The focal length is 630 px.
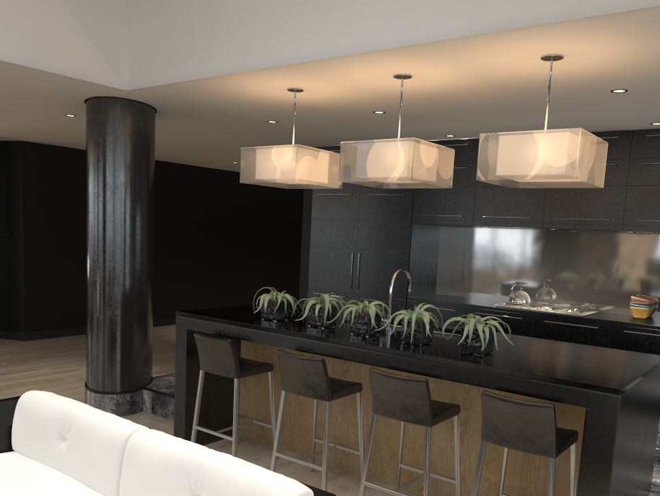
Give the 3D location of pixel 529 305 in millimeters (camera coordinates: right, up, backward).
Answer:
(2041, -596, -6476)

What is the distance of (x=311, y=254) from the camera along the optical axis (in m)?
7.89

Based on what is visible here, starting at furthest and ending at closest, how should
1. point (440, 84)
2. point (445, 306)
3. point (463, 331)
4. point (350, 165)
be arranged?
point (445, 306) > point (440, 84) > point (350, 165) > point (463, 331)

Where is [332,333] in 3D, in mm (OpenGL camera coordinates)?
(19, -549, -4045)

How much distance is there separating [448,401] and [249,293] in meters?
8.59

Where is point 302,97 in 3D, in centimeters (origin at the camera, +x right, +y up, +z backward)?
(-21, 116, -505)

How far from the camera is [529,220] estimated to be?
628 centimetres

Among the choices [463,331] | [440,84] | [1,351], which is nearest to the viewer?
[463,331]

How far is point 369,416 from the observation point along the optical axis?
4.36m

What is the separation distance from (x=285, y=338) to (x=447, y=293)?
12.7 feet

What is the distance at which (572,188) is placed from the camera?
6046 mm

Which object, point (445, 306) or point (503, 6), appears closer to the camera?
point (503, 6)

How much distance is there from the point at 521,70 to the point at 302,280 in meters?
4.55

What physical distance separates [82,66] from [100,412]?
2.87 m

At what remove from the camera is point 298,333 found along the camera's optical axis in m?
4.00

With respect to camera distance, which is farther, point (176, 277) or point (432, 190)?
point (176, 277)

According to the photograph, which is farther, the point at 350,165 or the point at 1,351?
the point at 1,351

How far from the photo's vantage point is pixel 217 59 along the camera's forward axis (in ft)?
14.6

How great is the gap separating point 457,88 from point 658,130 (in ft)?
7.40

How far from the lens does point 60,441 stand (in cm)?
301

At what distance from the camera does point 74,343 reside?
869 centimetres

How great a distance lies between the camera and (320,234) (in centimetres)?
781

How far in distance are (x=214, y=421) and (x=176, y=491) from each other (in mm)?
2487
